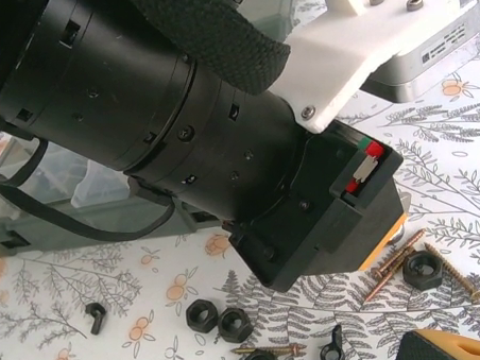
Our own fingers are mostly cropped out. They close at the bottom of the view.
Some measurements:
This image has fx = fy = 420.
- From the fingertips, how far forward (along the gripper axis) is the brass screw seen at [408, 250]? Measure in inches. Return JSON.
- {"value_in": 4.8}
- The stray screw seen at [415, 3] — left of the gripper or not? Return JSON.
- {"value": false}
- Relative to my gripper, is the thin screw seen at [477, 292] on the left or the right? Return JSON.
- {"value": "right"}
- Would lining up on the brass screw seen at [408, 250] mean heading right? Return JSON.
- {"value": true}
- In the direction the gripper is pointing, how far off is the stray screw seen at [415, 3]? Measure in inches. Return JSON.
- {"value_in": 3.9}
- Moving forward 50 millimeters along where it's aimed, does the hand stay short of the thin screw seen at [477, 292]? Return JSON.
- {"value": true}
